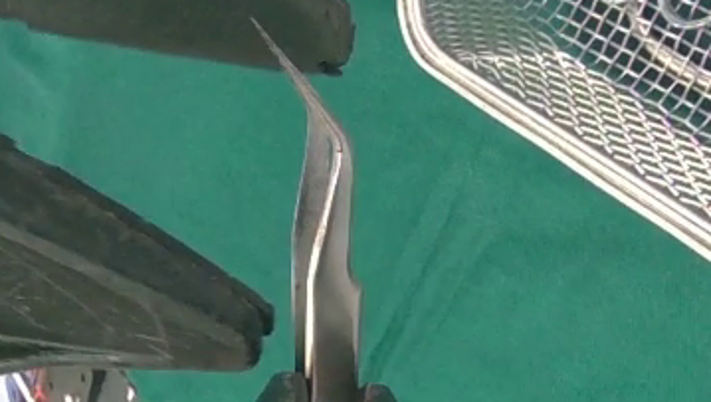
**Question:** How far away from the viewer does pixel (x=575, y=90) sit? Reply in plain English.
**Answer:** The distance from the camera to pixel (x=575, y=90) is 24.5 centimeters.

**Question:** In the actual world, pixel (x=640, y=321) is how far from pixel (x=531, y=167)? Reply in plain English.
**Answer:** Measured point to point, pixel (x=640, y=321) and pixel (x=531, y=167) are 6.3 centimeters apart.

**Question:** From this vantage point, how far off is pixel (x=387, y=155)? Reply in plain English.
**Answer:** In this image, the depth of pixel (x=387, y=155) is roughly 34.4 centimeters.

**Question:** Need the farther of pixel (x=666, y=191) and pixel (x=674, y=359) from the camera. Reply in plain English.
**Answer:** Comparing pixel (x=674, y=359) and pixel (x=666, y=191), the more distant object is pixel (x=674, y=359).

**Question:** Now find how far pixel (x=674, y=359) is from pixel (x=666, y=191). Reply in plain English.
**Answer:** The vector from pixel (x=666, y=191) to pixel (x=674, y=359) has a length of 8.5 centimeters.

**Question:** Using depth, how far is pixel (x=387, y=155) from pixel (x=575, y=90)? Reply in plain English.
**Answer:** A string stretched from pixel (x=387, y=155) to pixel (x=575, y=90) would measure 11.1 centimeters.

